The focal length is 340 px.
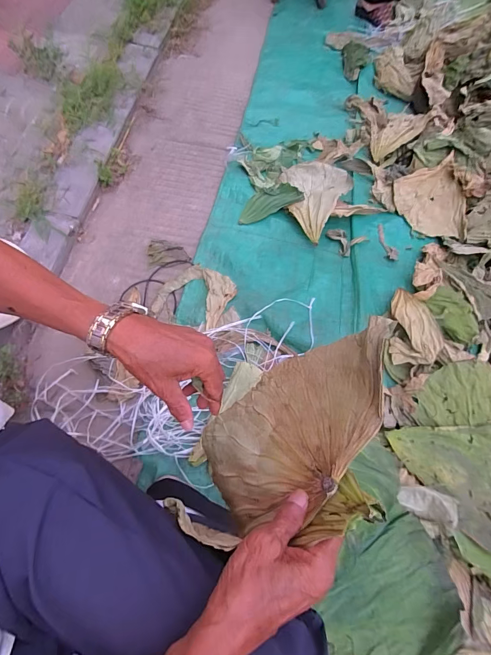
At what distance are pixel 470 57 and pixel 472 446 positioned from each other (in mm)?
1203

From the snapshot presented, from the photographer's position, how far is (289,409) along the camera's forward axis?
0.389 meters

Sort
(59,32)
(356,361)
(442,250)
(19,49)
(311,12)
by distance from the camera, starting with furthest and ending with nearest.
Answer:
(311,12), (59,32), (19,49), (442,250), (356,361)

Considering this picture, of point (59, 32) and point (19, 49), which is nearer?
point (19, 49)

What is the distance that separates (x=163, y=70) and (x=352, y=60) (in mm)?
683

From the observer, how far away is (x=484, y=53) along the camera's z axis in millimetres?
1088

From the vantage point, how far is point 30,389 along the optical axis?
71.9 centimetres

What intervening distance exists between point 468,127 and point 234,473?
126.5 centimetres

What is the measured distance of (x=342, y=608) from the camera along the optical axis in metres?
0.541

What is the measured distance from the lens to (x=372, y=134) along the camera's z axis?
43.32 inches

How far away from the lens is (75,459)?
0.329 metres

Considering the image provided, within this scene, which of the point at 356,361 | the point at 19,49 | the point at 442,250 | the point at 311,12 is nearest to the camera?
the point at 356,361

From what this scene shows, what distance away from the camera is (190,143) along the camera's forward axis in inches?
42.89

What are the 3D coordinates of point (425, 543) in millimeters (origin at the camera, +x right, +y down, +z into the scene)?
(299, 360, 572)

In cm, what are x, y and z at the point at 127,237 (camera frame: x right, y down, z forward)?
(-31.3, -23.7, 90.9)

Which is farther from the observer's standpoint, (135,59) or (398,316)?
(135,59)

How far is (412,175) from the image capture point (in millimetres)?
969

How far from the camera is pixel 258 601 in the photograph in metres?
0.231

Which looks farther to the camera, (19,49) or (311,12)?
(311,12)

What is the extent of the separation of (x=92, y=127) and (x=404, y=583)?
4.291ft

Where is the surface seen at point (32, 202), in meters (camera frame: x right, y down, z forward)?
(-0.549, -0.322, 0.887)

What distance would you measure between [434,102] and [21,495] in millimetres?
1426

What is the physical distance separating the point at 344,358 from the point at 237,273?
0.544 meters
